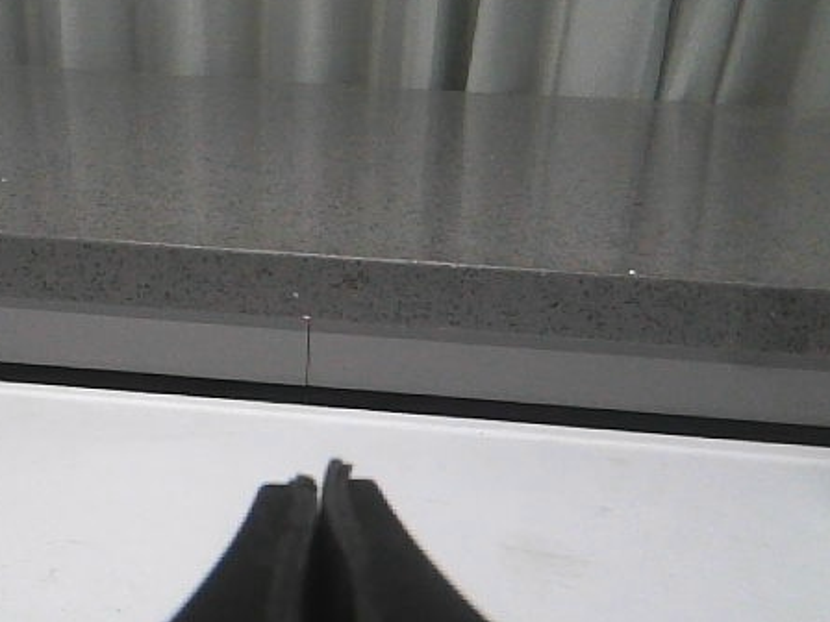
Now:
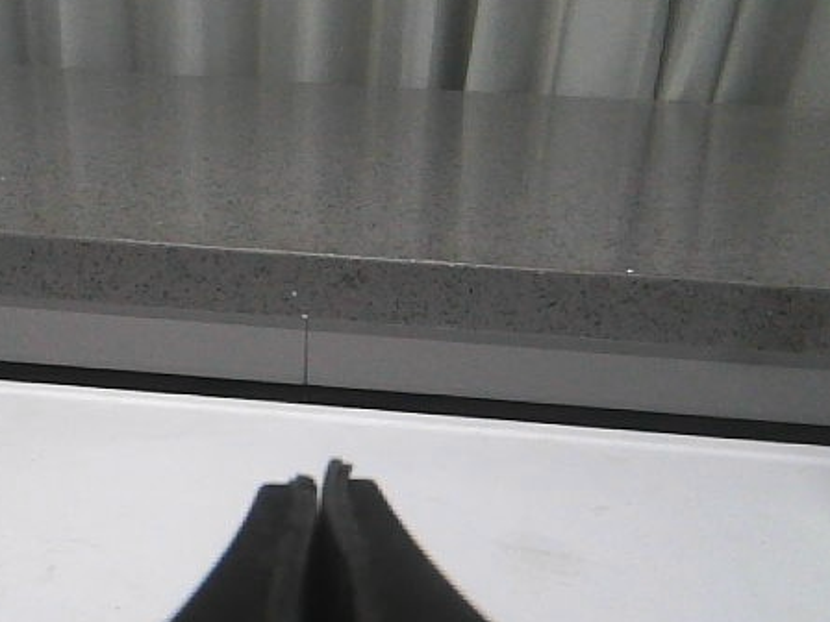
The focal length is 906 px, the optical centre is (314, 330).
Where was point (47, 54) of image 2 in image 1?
[48, 56]
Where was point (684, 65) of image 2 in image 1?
[685, 67]
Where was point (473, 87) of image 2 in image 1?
[474, 88]
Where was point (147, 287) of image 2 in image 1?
[148, 288]
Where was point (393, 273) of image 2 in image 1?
[395, 273]
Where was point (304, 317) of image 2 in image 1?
[306, 318]
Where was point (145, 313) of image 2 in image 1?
[146, 314]
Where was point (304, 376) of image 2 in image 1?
[305, 377]
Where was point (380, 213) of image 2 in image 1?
[382, 214]
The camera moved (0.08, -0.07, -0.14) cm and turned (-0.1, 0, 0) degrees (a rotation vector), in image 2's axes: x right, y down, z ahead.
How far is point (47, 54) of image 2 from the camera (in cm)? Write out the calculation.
In image 1: (48, 56)
Lens distortion: small
With the camera's turn undone = (48, 56) rotated by (0.1, 0, 0) degrees = (48, 54)
Parallax in x = 48 - 47 = 1 px, too small to triangulate
Depth by eye: about 114.5 cm
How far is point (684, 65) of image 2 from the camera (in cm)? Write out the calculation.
In image 1: (685, 67)
Lens distortion: small
With the camera's turn undone = (685, 67) rotated by (0.1, 0, 0) degrees = (685, 65)
Parallax in x = 685 - 684 = 1 px, too small to triangulate
Depth by eye: about 105.0 cm
